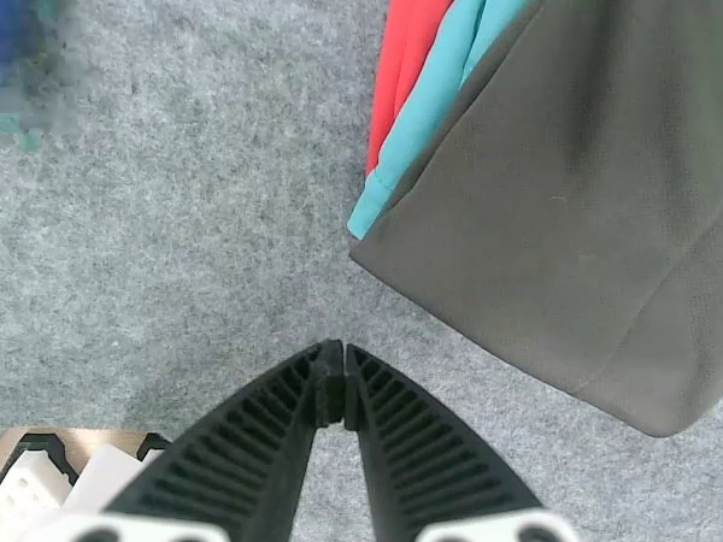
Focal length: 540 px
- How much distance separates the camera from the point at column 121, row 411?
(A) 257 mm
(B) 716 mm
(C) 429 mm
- A
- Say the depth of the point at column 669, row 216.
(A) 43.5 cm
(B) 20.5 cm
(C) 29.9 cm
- B
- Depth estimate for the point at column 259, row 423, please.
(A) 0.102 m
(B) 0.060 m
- A
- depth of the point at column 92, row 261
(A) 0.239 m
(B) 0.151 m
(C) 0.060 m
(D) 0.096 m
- A
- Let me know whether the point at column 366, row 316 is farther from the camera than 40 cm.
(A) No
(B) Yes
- A
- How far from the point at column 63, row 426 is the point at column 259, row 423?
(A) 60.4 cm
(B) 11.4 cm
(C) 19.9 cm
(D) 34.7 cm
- C
